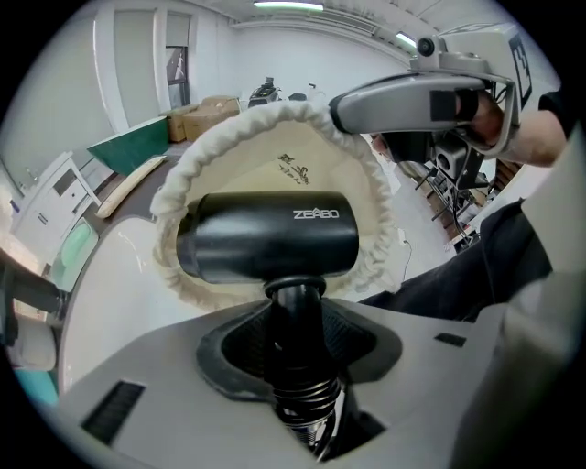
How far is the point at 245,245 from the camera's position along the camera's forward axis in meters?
0.099

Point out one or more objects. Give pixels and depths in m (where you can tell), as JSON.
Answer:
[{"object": "cream cloth bag", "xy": [375, 197]}, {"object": "black hair dryer", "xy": [275, 236], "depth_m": 0.100}]

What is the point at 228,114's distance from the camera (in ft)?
5.545

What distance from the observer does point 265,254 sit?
0.101m

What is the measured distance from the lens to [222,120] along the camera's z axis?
1659 millimetres

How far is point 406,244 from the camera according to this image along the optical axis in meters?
1.388

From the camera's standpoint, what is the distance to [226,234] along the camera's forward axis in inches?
3.85
